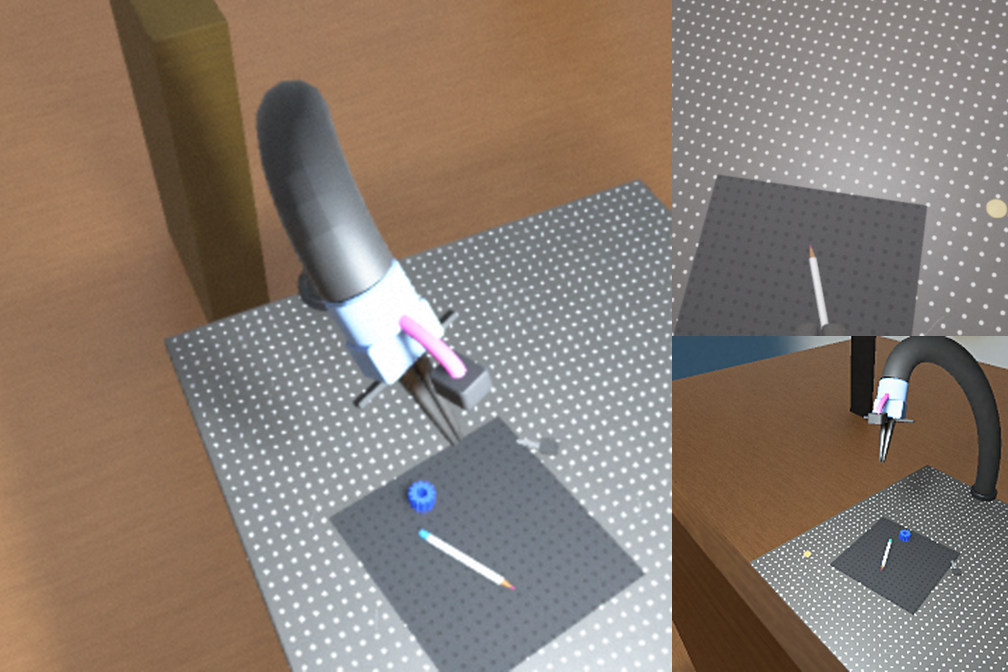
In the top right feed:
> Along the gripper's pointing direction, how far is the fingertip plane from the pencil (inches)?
10.3
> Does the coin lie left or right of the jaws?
right
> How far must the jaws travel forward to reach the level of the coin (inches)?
11.5
